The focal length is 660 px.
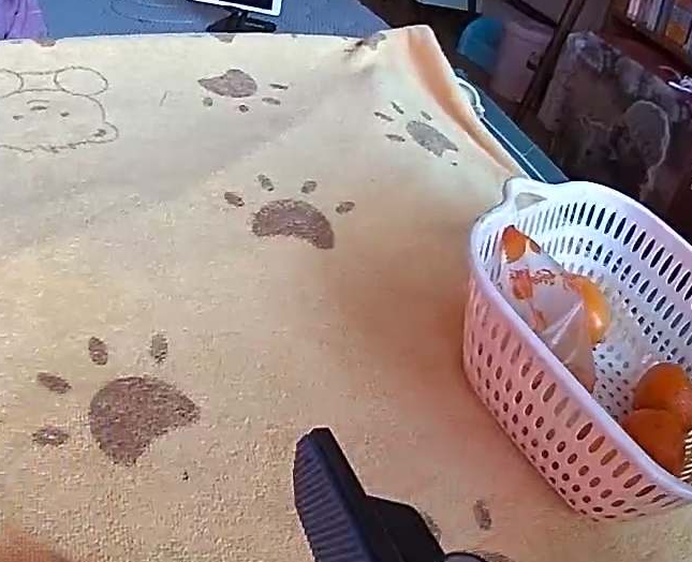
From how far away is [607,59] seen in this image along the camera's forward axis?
189.6 cm

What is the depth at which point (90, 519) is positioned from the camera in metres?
0.21

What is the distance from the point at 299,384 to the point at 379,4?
3505mm

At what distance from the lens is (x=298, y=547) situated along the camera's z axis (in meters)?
0.23

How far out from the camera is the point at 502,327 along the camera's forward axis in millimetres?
258

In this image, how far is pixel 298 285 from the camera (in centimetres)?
32.7

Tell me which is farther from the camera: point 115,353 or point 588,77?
point 588,77

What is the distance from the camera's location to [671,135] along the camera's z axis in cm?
170.7

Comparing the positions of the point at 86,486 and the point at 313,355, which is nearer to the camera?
the point at 86,486

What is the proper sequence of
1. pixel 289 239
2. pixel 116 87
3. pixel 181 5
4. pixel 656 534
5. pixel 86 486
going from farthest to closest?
1. pixel 181 5
2. pixel 116 87
3. pixel 289 239
4. pixel 656 534
5. pixel 86 486

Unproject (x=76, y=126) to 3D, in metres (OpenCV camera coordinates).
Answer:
(-0.167, -0.100, 0.386)

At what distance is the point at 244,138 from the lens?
413mm

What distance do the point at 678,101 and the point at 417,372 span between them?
1.73 m

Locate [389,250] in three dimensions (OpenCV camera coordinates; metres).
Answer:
(0.025, -0.017, 0.366)

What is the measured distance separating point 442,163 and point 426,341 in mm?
171

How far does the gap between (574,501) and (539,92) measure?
2.44 meters

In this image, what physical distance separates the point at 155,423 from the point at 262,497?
53mm

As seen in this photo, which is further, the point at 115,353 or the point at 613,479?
the point at 115,353

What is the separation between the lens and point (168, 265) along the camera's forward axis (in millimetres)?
312

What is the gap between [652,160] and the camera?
5.827 ft

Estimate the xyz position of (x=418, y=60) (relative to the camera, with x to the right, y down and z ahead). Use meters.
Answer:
(0.070, -0.185, 0.547)

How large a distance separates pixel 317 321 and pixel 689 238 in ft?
4.87

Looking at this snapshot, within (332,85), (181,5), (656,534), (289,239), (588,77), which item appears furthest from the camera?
(588,77)
